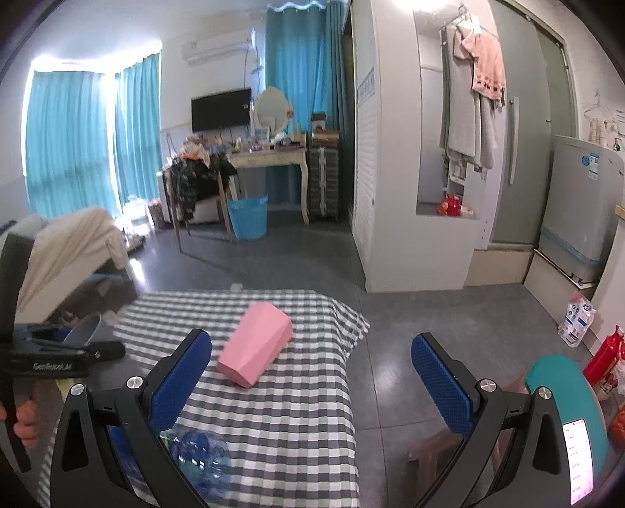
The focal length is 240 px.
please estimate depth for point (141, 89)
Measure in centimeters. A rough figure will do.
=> 197
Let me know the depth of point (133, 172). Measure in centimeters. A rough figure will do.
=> 250
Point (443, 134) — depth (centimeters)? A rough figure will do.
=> 86
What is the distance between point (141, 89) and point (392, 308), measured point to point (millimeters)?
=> 3809
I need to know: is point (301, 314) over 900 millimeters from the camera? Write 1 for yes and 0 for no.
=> 0
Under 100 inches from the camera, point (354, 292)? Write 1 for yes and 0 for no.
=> 1
